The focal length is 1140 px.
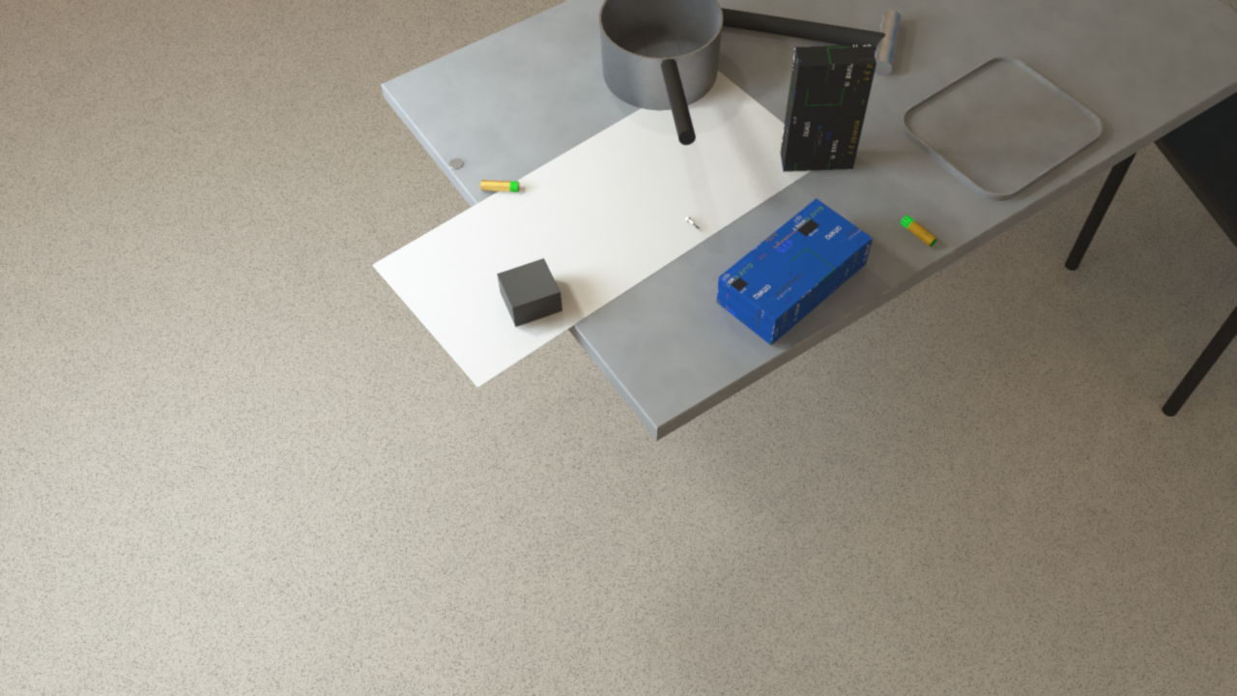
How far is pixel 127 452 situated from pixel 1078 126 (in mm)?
1799

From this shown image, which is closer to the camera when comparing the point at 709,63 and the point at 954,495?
the point at 709,63

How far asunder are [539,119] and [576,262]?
0.26m

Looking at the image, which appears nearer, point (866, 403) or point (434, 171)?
point (866, 403)

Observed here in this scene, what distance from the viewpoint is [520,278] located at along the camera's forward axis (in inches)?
54.26

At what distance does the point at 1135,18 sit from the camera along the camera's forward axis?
5.509ft

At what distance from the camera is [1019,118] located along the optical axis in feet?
5.14

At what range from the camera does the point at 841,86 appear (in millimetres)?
1397

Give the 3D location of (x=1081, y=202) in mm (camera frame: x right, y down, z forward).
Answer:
(1034, -324, 2539)

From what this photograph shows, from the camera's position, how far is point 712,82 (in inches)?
63.25

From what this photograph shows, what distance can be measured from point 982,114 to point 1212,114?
2.450ft

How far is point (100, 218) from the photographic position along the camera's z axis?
256.5 cm

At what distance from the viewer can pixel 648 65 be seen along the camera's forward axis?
152.1 cm

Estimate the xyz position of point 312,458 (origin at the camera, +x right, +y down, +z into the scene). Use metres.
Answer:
(-0.594, 0.215, 2.210)

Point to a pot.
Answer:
[661,39]

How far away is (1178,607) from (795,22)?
1.24 metres

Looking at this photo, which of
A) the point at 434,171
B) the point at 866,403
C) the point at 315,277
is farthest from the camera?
the point at 434,171

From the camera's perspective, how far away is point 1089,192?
2.56m

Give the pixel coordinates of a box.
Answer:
(826, 106)
